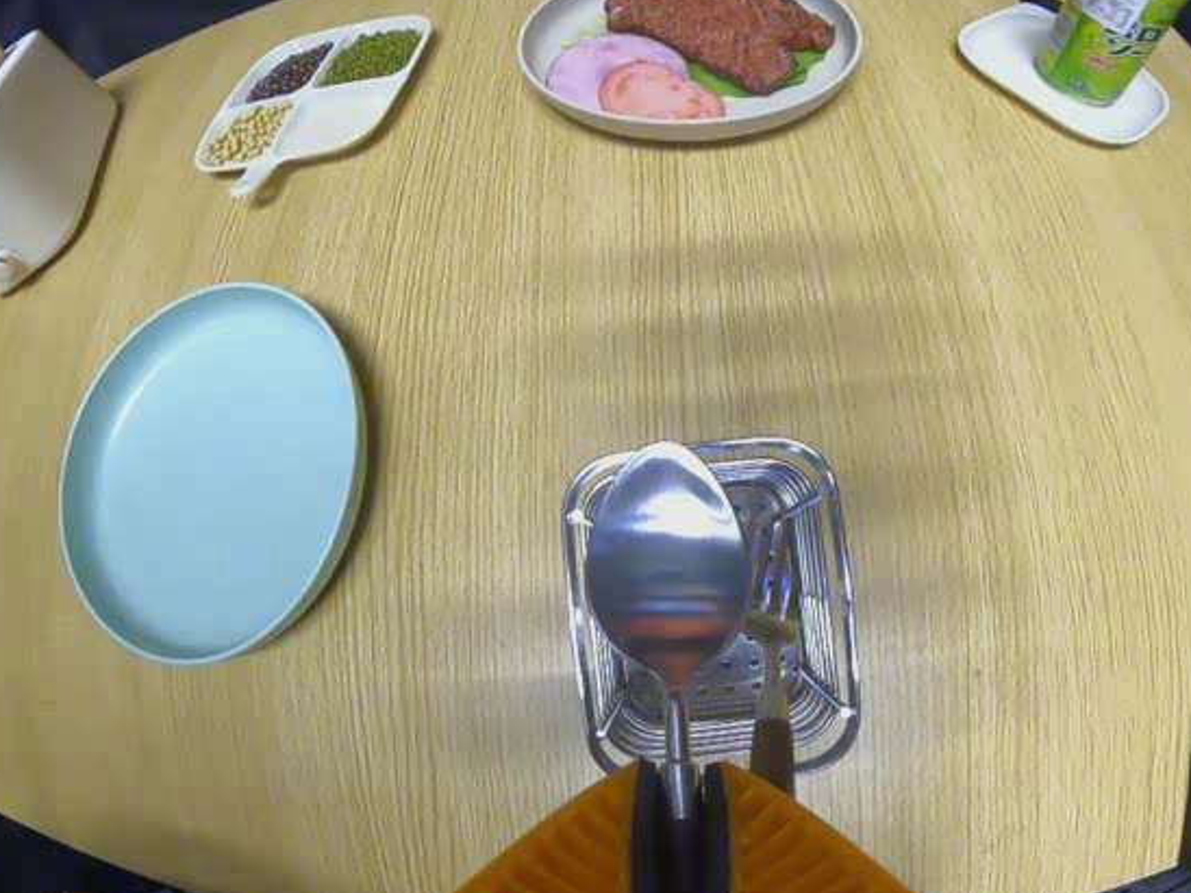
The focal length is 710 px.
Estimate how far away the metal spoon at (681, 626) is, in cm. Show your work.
True size ≈ 2.8 cm
Opposite edges: (620, 649), (744, 603)
Size in pixels = √((744 - 620)² + (649 - 603)²) = 132 px
Depth = focal length · true size / size in pixels = 710 · 2.8 / 132 = 15.1 cm
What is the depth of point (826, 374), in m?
0.308
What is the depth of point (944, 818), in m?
0.261
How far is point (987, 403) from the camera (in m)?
0.301
